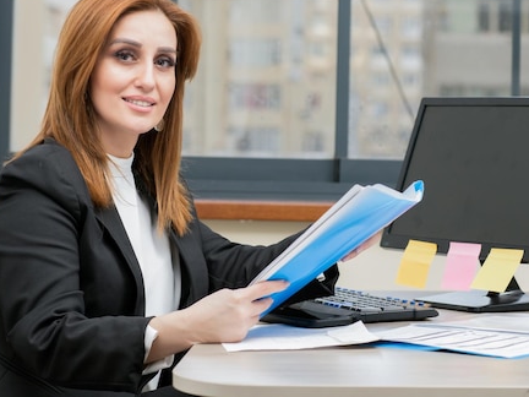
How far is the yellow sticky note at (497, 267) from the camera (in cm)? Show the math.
Opposite edges: (471, 288), (523, 251)
Physical size ≈ 10.9 cm
Apparent size = √((523 - 471)² + (288 - 251)²) = 64 px
Focal length ≈ 1890 px
Distance = focal length · physical size / apparent size = 1890 · 10.9 / 64 = 321.9 cm
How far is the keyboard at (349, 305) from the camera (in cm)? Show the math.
Opposite edges: (261, 320), (430, 306)
Physical size ≈ 28.0 cm
Apparent size = √((430 - 261)² + (320 - 306)²) = 170 px
Distance = focal length · physical size / apparent size = 1890 · 28.0 / 170 = 311.3 cm
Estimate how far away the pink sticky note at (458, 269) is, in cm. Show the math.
Opposite edges: (461, 242), (461, 290)
Physical size ≈ 8.3 cm
Apparent size = 290 - 242 = 48 px
Distance = focal length · physical size / apparent size = 1890 · 8.3 / 48 = 326.8 cm
